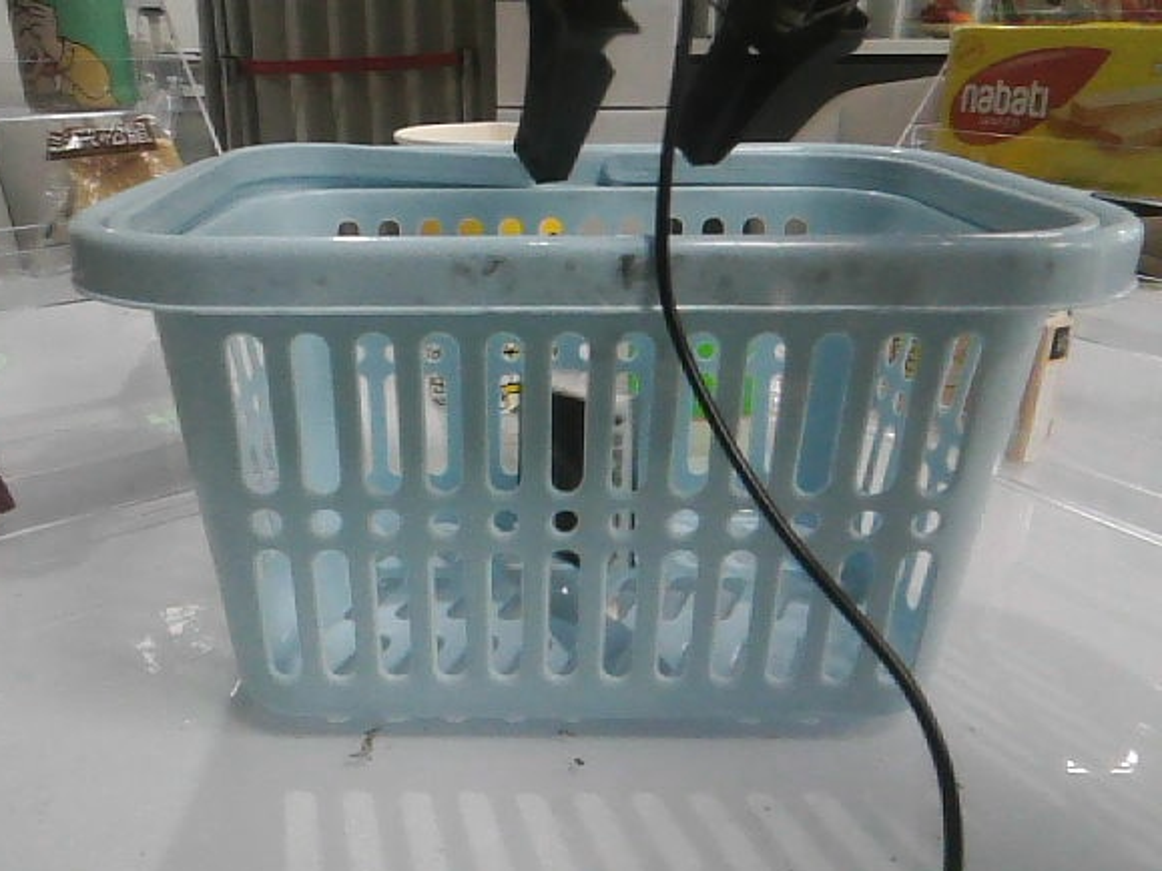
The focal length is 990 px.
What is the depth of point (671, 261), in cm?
25.5
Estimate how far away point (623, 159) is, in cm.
45.8
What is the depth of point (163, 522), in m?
0.516
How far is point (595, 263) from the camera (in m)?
0.257
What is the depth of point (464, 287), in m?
0.260
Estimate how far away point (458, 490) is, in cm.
31.1
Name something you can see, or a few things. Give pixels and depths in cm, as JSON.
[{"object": "yellow nabati wafer box", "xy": [1078, 105], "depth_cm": 58.6}, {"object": "green cartoon snack bag", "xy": [73, 55], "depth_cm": 58.7}, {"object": "clear acrylic display shelf", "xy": [1088, 430], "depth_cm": 62.2}]
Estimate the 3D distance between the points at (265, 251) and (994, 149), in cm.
55.2
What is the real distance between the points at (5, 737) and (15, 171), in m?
1.521
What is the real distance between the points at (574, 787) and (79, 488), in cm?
35.3
